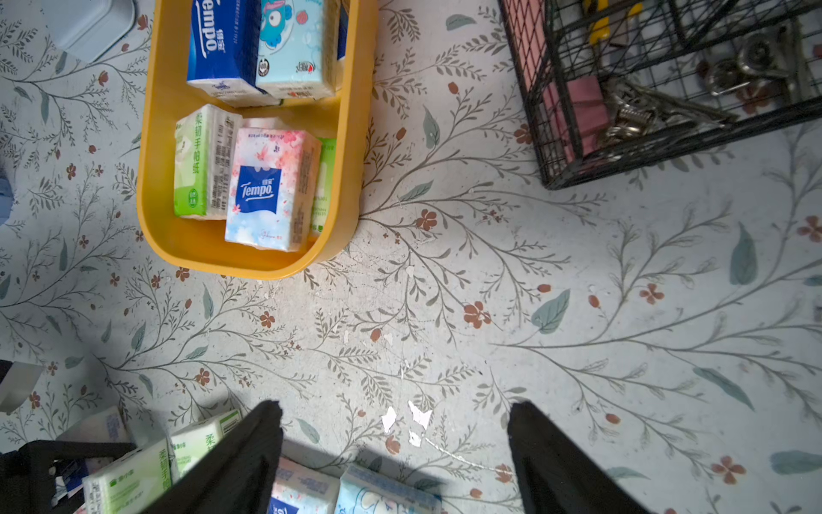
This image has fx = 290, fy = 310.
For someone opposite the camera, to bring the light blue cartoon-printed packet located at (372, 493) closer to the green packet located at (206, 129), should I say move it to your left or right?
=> right
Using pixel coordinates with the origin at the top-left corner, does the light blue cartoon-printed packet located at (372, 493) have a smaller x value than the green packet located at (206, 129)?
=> no
